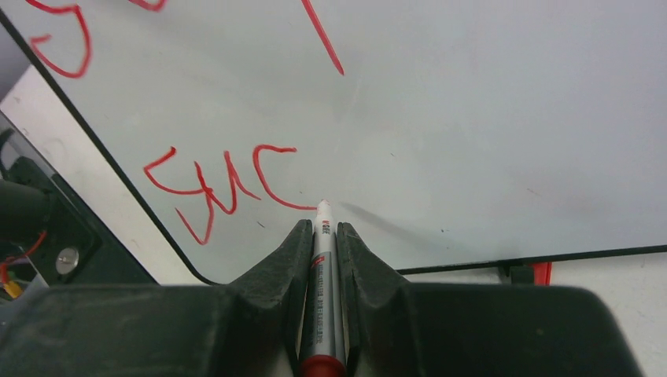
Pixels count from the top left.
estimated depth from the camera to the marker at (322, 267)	10.7 centimeters
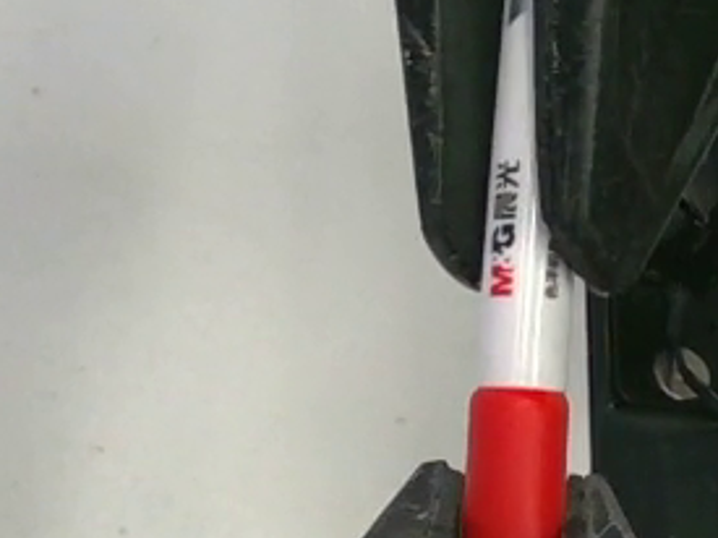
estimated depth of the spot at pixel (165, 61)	61.4 centimeters
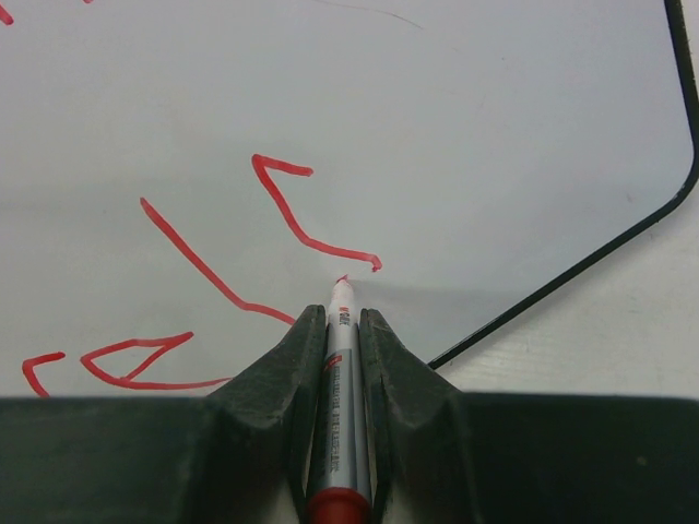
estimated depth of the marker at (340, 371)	10.7 centimeters
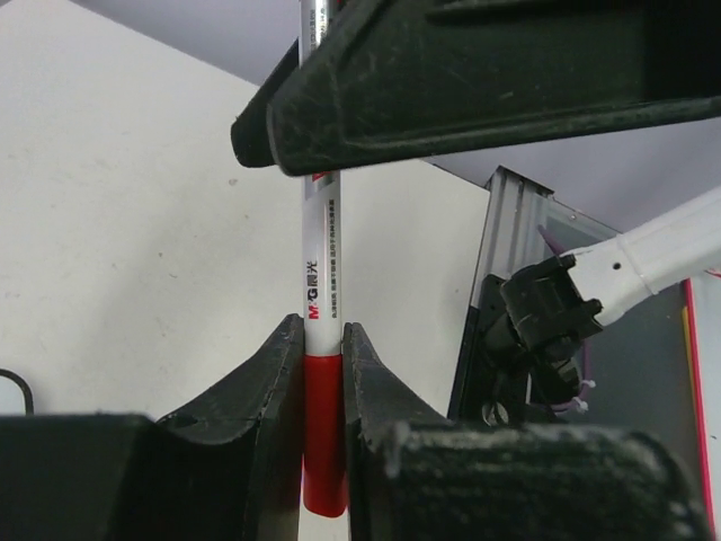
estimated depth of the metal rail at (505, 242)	66.3 centimeters
